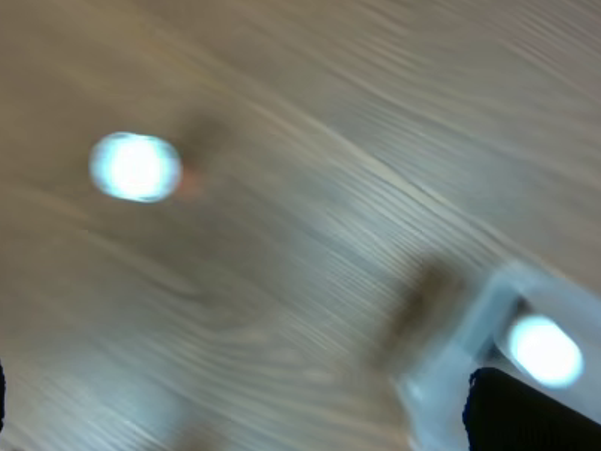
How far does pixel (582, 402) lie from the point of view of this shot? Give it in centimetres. around 40.7 cm
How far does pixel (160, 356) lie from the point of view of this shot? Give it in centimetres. around 37.8 cm
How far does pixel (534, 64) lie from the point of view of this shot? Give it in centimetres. around 39.3 cm
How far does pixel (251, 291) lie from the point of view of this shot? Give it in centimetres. around 38.2 cm
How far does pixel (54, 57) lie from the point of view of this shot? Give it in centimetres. around 36.1 cm
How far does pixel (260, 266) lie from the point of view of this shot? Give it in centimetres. around 38.1 cm
